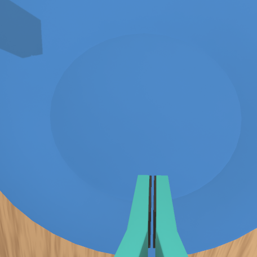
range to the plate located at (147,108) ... 0.18 metres
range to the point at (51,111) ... 0.19 metres
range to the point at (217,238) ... 0.21 metres
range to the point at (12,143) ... 0.19 metres
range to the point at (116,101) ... 0.18 metres
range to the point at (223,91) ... 0.17 metres
